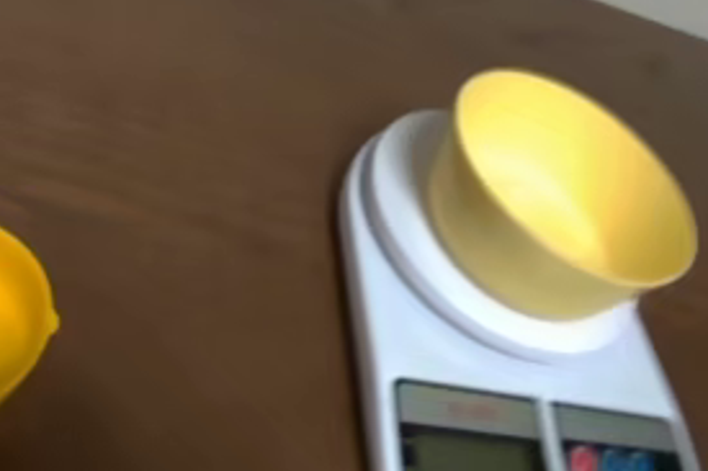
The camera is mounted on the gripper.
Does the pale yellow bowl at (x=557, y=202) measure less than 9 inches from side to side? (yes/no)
Yes.

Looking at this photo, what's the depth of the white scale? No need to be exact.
Around 13 inches.

